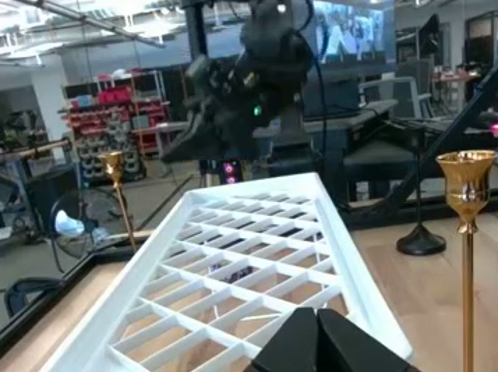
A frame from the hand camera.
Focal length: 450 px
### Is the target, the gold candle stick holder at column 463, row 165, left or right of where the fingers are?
Right.

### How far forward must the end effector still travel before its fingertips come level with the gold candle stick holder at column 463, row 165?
15.3 centimetres.

